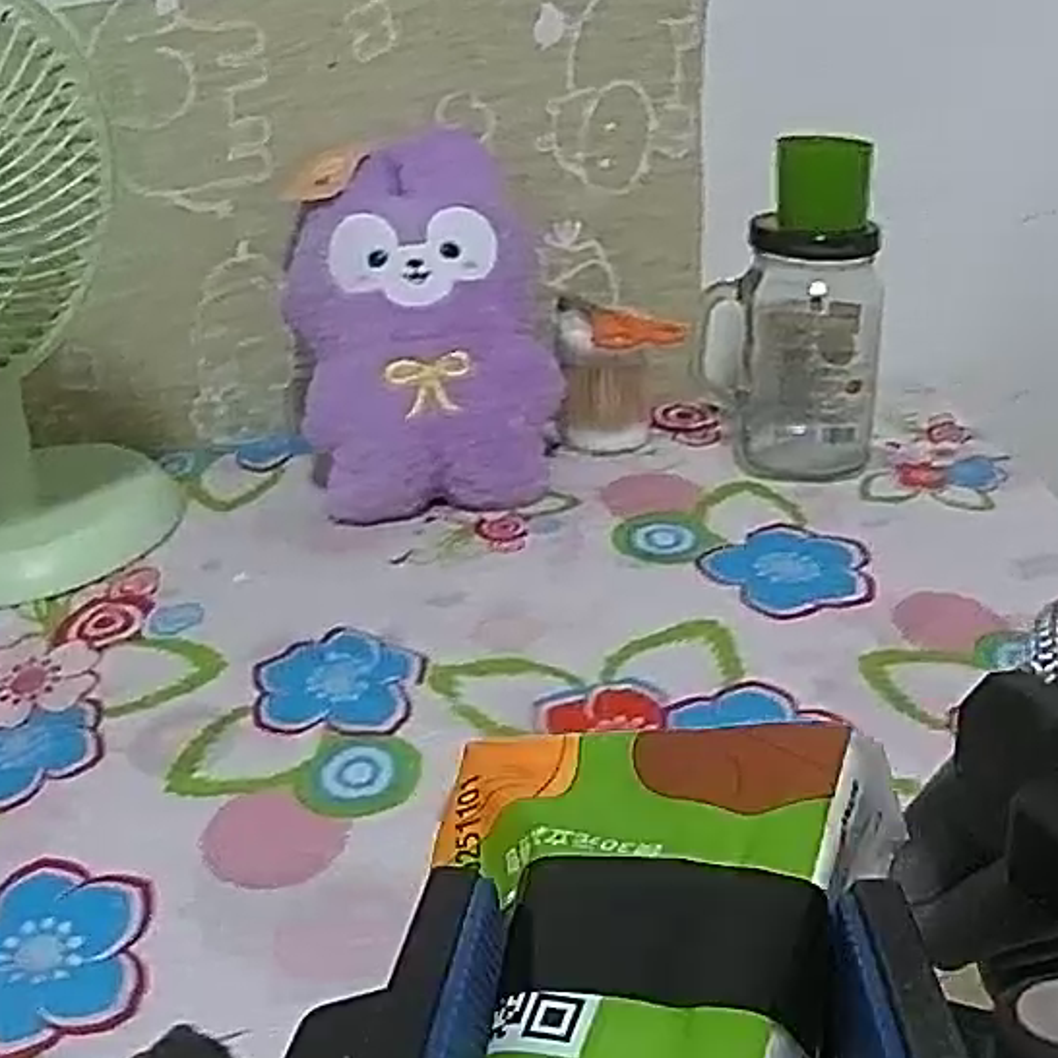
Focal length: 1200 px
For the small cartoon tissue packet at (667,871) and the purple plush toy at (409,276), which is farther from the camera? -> The purple plush toy, by depth.
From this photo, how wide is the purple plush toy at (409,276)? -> 0.128m or so.
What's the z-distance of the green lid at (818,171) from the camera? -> Depth: 0.593m.
